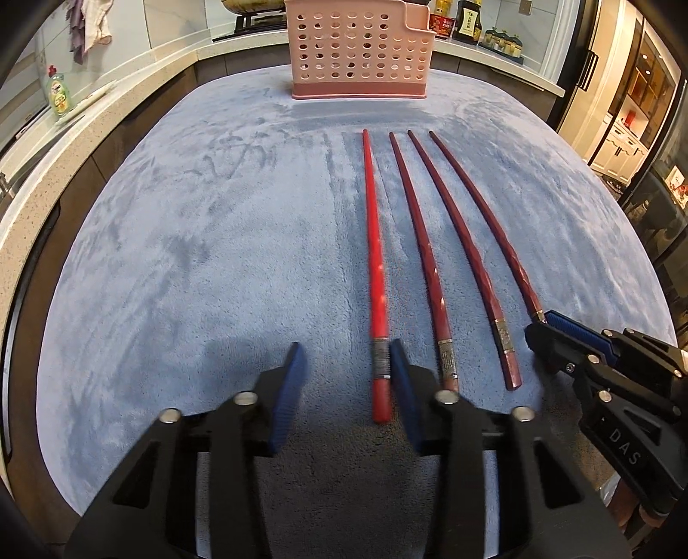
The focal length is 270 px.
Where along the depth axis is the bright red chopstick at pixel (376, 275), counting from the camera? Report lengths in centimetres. That's 14.3 cm.
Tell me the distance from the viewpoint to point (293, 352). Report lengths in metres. It's about 0.108 m away.
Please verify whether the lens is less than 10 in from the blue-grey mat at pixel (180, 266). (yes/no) yes
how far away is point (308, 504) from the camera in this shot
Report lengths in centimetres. 8.4 cm, roughly.
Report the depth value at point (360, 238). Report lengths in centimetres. About 15.8 cm from the camera.
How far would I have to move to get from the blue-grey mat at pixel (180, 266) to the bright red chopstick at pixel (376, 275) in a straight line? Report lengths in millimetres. It's about 122 mm.
